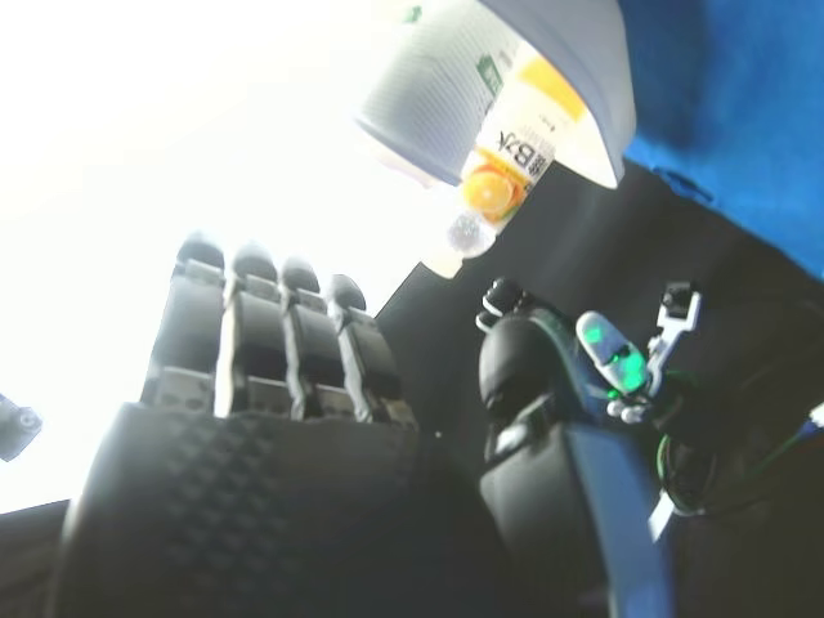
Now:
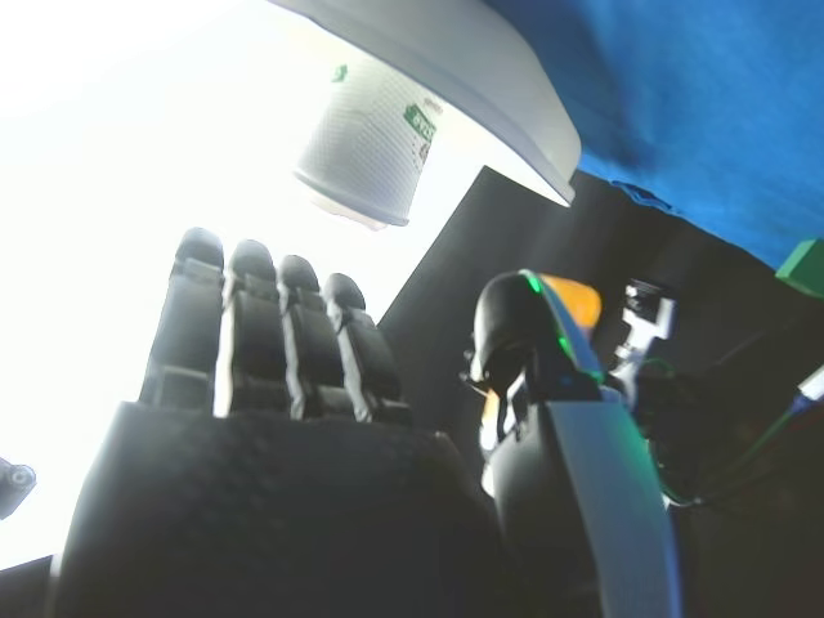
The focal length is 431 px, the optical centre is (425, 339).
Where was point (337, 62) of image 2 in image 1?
[409, 1]
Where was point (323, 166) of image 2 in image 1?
[387, 114]
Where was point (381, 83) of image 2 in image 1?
[458, 27]
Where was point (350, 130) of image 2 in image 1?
[419, 76]
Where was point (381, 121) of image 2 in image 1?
[453, 70]
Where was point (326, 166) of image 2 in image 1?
[389, 114]
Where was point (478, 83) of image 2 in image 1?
[567, 36]
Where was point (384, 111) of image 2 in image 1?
[457, 59]
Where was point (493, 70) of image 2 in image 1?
[582, 24]
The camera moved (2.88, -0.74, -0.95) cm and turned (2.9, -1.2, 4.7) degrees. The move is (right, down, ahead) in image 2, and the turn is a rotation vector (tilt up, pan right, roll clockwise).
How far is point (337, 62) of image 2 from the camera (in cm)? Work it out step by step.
In image 1: (409, 1)
Lens distortion: too large to triangulate
Depth ~ 21.7 cm
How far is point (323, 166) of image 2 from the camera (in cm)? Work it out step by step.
In image 1: (387, 114)
Lens distortion: small
Without the rotation = (387, 114) rotated by (-2.9, 1.2, -4.7) degrees = (380, 145)
Shift in x = 380 - 323 = 57 px
Pixels from centre = 380 - 425 = -45 px
Depth = (focal length * move right - pixels from centre * move ahead) / shift = (431 * 2.88 - (-45) * (-0.95)) / 57 = (1241.28 - 42.75) / 57 = 1198.53 / 57 = 21.0 cm
